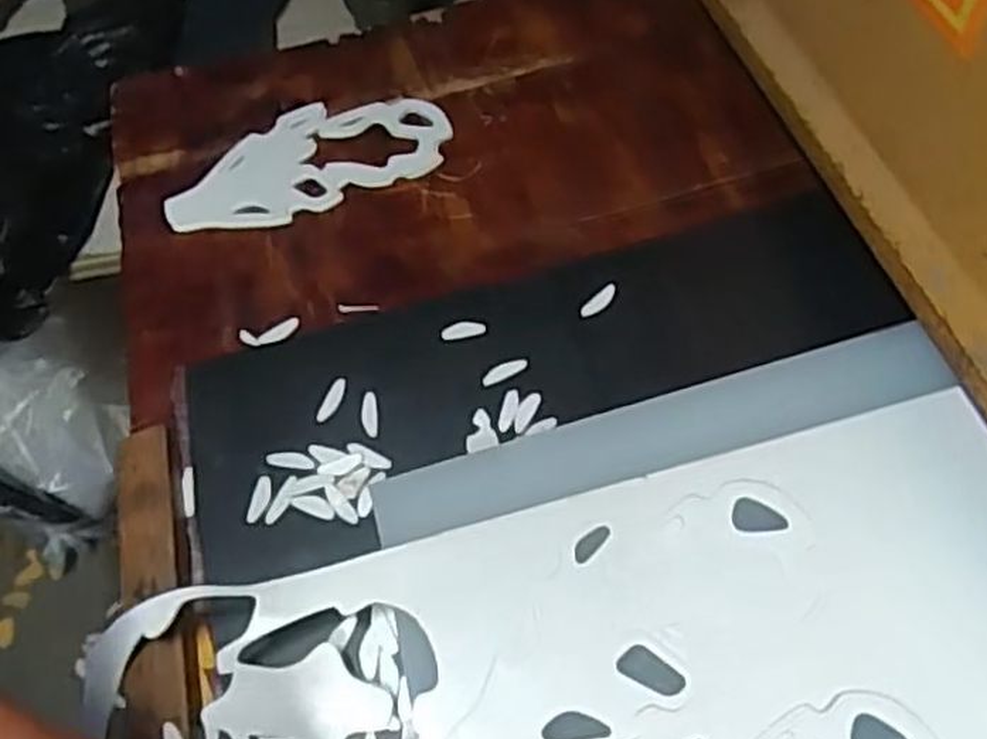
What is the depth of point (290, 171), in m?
0.714
